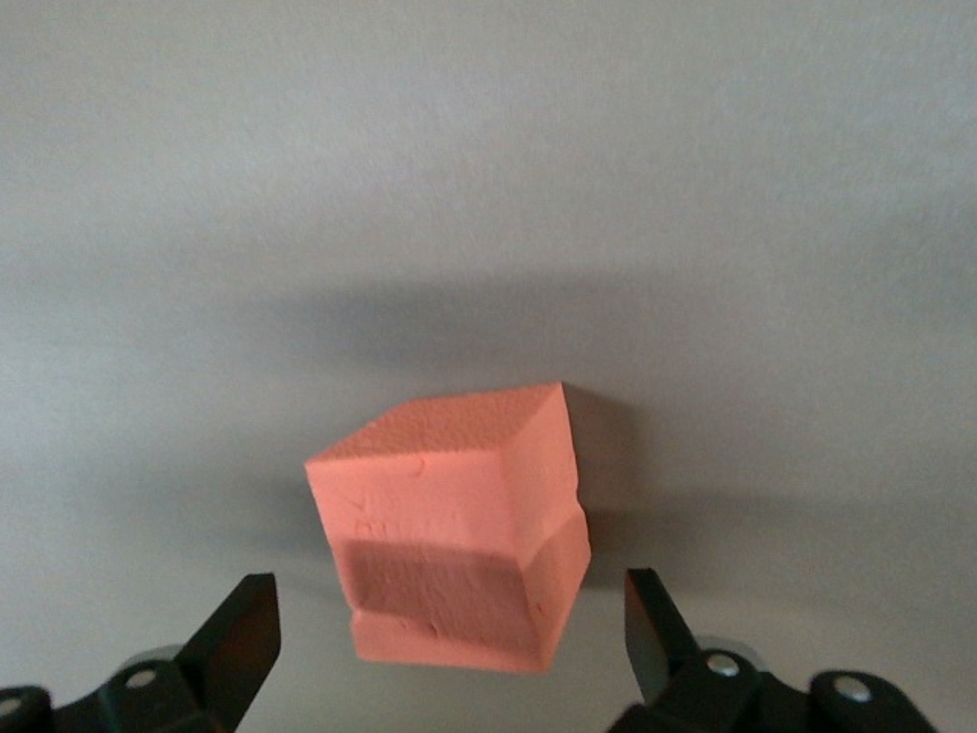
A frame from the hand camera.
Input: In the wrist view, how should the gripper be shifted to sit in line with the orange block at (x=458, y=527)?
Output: 3 mm right; 25 mm up
